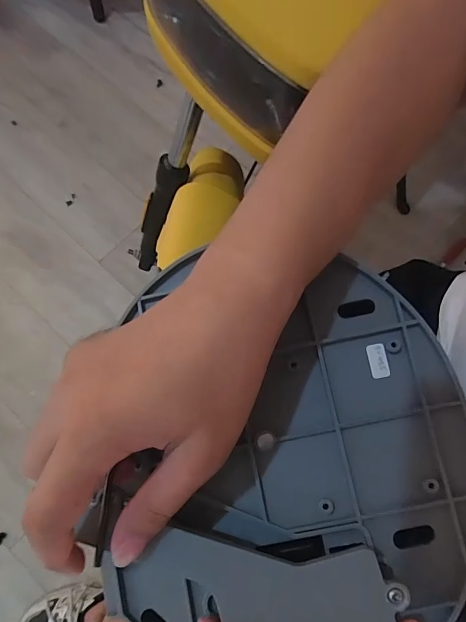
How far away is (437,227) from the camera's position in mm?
976

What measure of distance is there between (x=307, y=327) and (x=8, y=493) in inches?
35.14

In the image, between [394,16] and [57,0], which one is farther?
[57,0]

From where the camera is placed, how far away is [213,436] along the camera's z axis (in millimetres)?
152

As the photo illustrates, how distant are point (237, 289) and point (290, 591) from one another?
5.67 inches

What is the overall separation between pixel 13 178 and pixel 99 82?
0.375 m

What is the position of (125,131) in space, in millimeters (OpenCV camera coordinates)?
(-292, -454, 1172)

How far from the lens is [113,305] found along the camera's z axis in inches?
38.02

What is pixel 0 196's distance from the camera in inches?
42.37

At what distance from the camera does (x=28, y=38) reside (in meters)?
1.301

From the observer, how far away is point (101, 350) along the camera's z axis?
6.36 inches

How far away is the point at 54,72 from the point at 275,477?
1.406m

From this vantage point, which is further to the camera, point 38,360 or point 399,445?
point 38,360

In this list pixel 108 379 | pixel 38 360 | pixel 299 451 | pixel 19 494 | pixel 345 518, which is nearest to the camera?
pixel 108 379

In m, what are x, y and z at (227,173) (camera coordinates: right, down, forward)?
(-0.006, -0.187, 0.622)

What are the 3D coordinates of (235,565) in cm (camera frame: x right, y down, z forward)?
(0.1, 12.6, 15.6)

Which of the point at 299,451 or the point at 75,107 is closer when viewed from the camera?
the point at 299,451

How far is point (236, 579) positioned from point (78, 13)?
1594mm

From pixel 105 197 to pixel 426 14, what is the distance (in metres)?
0.974

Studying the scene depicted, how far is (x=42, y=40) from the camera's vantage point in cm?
129.7

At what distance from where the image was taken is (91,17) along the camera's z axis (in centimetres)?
133.2

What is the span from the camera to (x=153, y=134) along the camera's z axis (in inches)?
47.14

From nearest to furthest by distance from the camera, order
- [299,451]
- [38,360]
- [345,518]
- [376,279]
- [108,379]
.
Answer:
[108,379]
[345,518]
[299,451]
[376,279]
[38,360]
